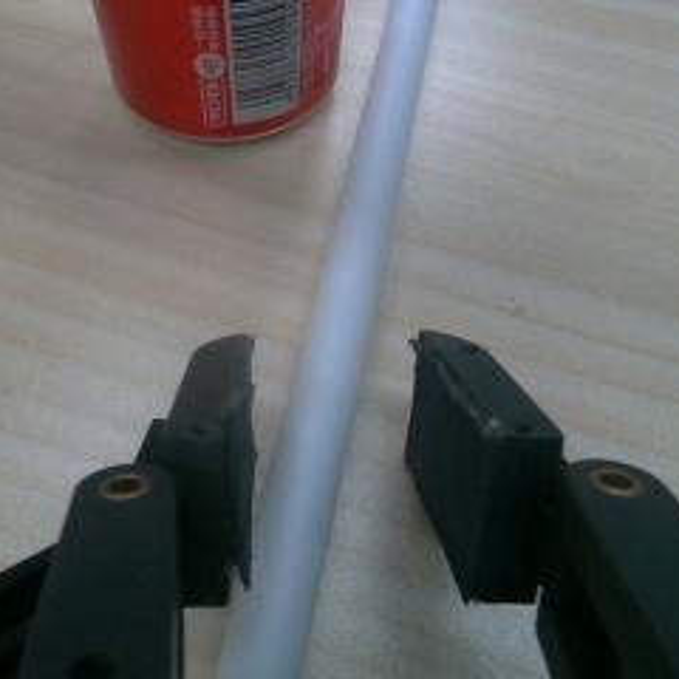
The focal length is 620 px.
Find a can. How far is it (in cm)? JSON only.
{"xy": [224, 63], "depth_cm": 12.3}
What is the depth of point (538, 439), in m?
0.067
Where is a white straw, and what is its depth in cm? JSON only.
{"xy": [275, 609], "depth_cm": 9.9}
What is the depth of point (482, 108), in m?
0.153
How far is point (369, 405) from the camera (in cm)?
11.6
